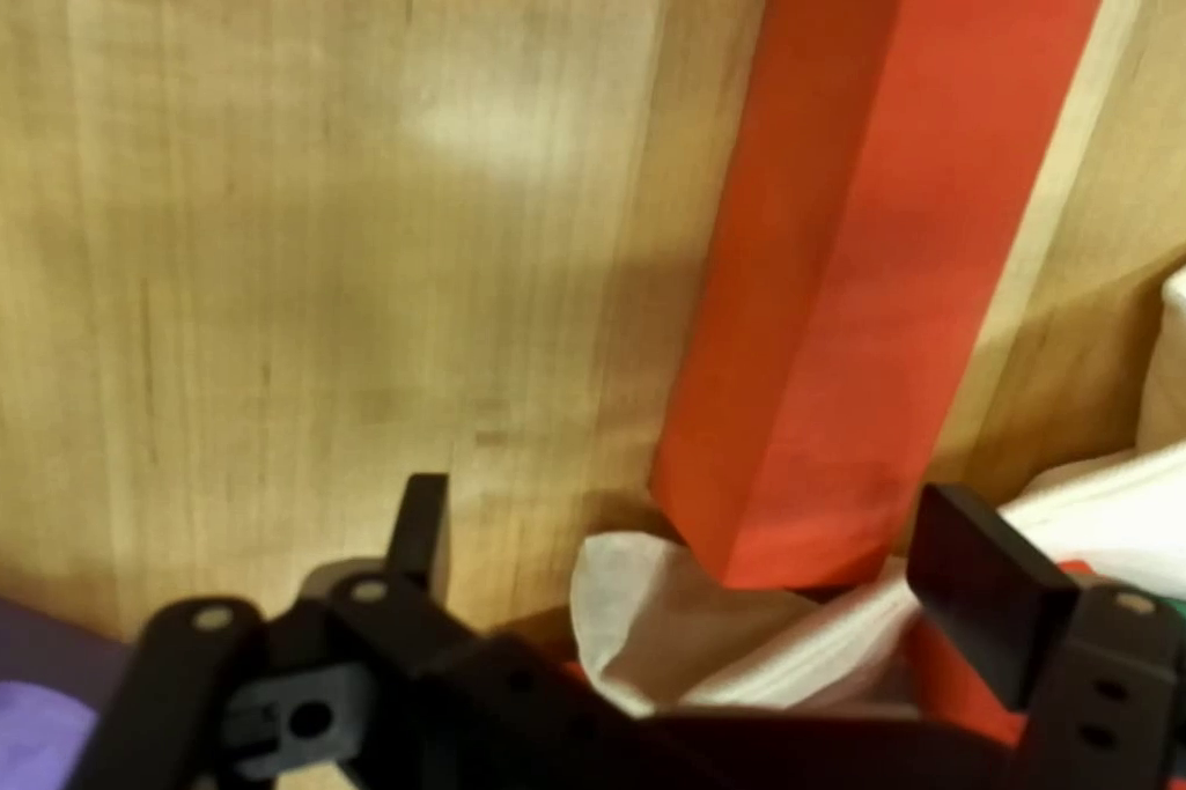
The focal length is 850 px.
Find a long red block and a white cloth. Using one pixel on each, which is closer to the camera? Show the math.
Long red block: at (912, 88), depth: about 13.1 cm
White cloth: at (691, 643), depth: about 18.1 cm
Depths: 13.1 < 18.1
Answer: long red block
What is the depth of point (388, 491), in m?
0.178
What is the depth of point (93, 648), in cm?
17.1
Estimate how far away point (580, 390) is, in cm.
18.0
